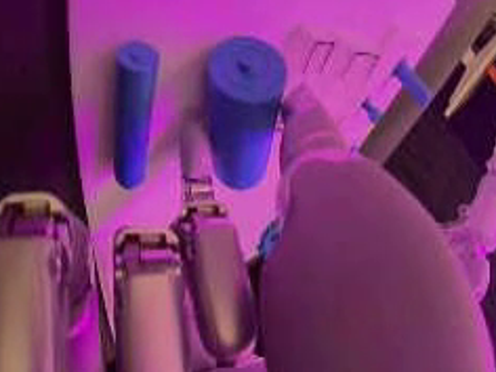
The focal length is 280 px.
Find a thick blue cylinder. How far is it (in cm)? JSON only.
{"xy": [135, 62], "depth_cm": 8.1}
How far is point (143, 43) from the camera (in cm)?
9.1
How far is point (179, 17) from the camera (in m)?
0.094
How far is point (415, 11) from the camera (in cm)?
21.6
